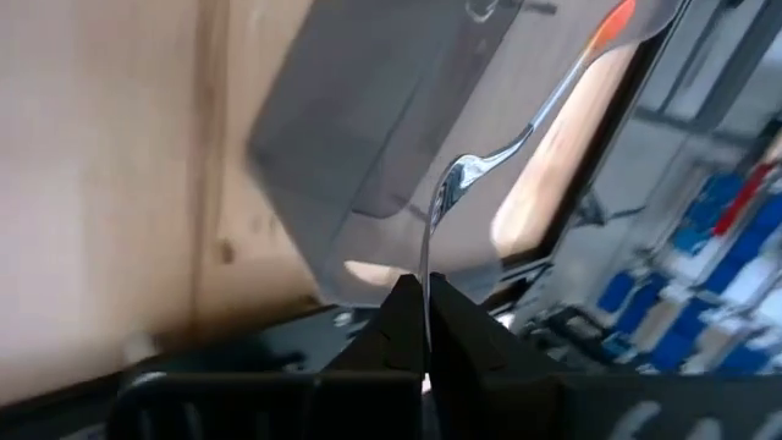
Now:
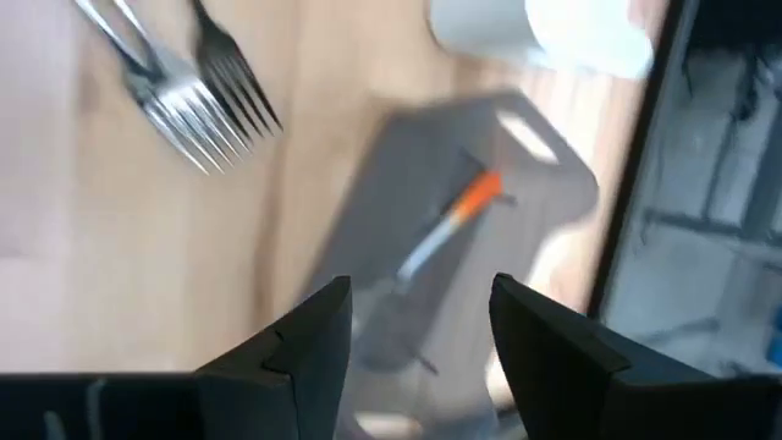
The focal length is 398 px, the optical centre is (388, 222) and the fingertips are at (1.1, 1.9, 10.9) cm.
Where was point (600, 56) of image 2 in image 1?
out of view
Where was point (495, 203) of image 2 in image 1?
[522, 13]
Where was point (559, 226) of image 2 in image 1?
[622, 46]
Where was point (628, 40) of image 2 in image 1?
out of view
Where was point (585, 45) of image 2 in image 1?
out of view
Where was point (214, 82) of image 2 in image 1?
out of view
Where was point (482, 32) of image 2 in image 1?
out of view
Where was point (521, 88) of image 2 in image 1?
out of view
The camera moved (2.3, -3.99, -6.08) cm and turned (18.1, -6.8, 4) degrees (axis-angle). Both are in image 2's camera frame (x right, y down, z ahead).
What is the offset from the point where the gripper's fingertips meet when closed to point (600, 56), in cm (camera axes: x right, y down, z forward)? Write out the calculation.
In image 1: out of view, so can't triangulate
Depth by eye: about 23.0 cm
Right of the camera: about 12.4 cm
Down from the camera: about -9.7 cm
From the fingertips = (right, down, depth) - fingertips = (12.4, -9.7, 23.0) - (1.1, 1.9, 10.9) = (11.3, -11.6, 12.1) cm
If I closed now, would that point be between the fingertips? no
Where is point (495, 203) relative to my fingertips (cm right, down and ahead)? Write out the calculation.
In image 1: (522, 13)
Lens distortion: small
Corrected for the turn = (522, 13) rotated by (-18.1, 6.8, -4) degrees = (549, 140)
Parallax in y = 140 - 203 = -63 px
Pixels from centre = 140 - 222 = -82 px
Depth = (focal length * move down - pixels from centre * move ahead) / parallax = (398 * (-3.99) - (-82) * (-6.08)) / (-63) = (-1588.02 - 498.56) / (-63) = -2086.58 / (-63) = 33.1 cm
Right of the camera = (x - centre x) * depth / focal length = (495 - 388) * 33.1 / 398 = 8.9 cm
Down from the camera = (y - centre y) * depth / focal length = (203 - 222) * 33.1 / 398 = -1.6 cm
From the fingertips = (right, down, depth) - fingertips = (8.9, -1.6, 33.1) - (1.1, 1.9, 10.9) = (7.8, -3.5, 22.2) cm
If I closed now, would that point be between the fingertips? no
